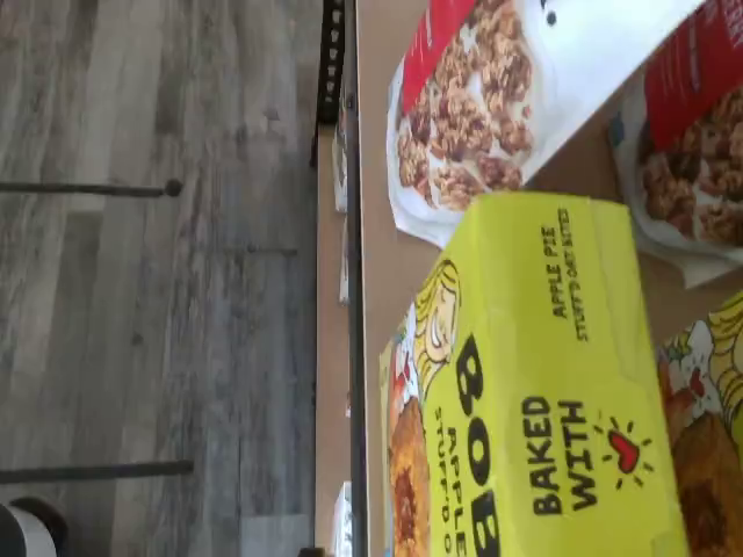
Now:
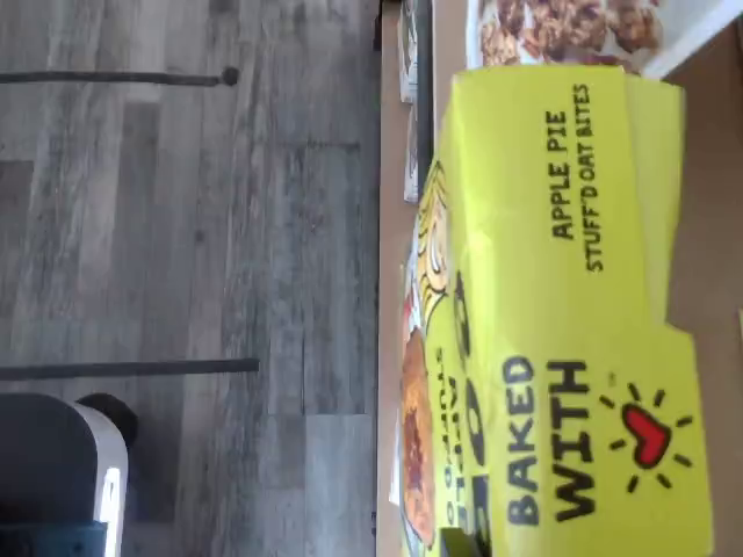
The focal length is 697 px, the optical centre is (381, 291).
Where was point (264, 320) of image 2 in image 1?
[200, 421]
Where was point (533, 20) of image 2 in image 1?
[437, 131]
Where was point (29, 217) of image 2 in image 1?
out of view
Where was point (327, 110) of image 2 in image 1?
[266, 220]
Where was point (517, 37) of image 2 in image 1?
[425, 144]
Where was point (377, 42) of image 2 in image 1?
[313, 159]
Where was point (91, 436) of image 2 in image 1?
[22, 538]
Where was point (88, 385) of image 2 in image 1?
[17, 491]
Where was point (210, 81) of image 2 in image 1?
[154, 193]
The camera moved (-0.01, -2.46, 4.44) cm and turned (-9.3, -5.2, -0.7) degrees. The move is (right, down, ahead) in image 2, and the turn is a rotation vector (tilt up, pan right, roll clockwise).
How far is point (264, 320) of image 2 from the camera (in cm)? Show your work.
In image 1: (200, 421)
Lens distortion: small
Without the rotation = (200, 421) rotated by (9.3, 5.2, 0.7) degrees = (268, 303)
Shift in y = 303 − 320 = -17 px
Pixels from centre = 303 − 291 = 12 px
Depth = (focal length × move down − pixels from centre × move ahead) / shift = (697 × (-2.46) − 12 × 4.44) / (-17) = (-1714.62 − 53.28) / (-17) = -1767.9 / (-17) = 104.0 cm
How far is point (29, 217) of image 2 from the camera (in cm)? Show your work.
In image 1: out of view, so can't triangulate
Depth ≈ 105.2 cm
